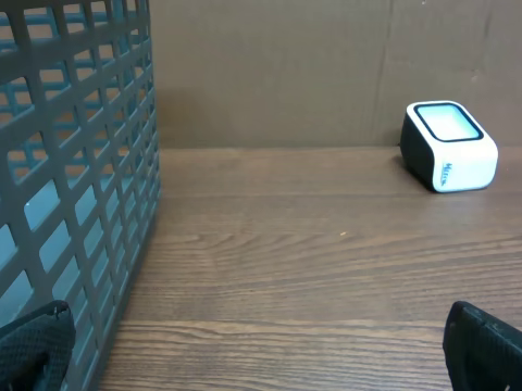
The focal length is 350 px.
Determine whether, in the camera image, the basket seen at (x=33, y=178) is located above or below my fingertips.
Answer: In the camera image, the basket seen at (x=33, y=178) is above the fingertips.
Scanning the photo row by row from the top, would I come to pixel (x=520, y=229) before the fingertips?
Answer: Yes.
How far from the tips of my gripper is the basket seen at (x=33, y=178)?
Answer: Measured from the fingertips, the basket seen at (x=33, y=178) is 11.4 centimeters away.
